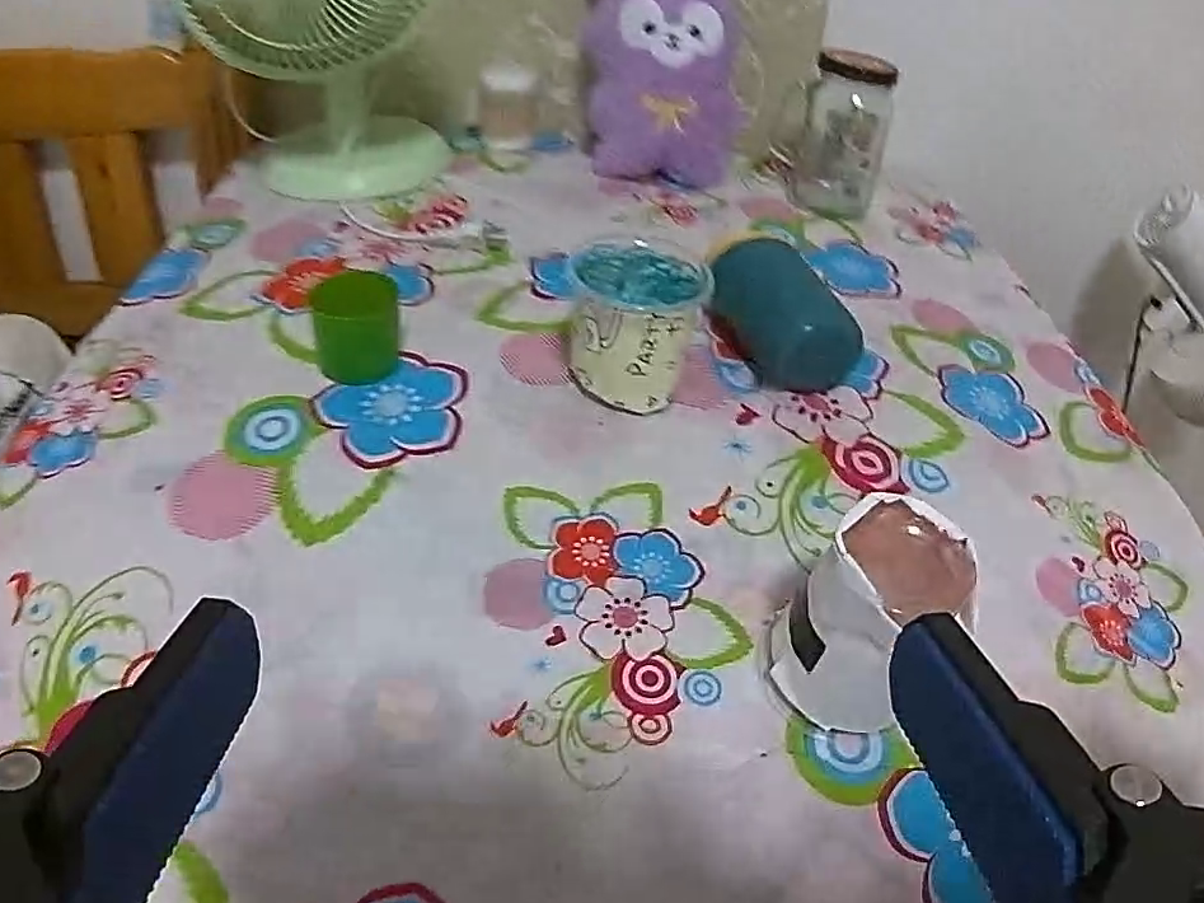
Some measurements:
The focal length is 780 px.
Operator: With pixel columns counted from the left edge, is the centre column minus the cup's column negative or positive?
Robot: positive
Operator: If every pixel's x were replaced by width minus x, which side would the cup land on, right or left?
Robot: right
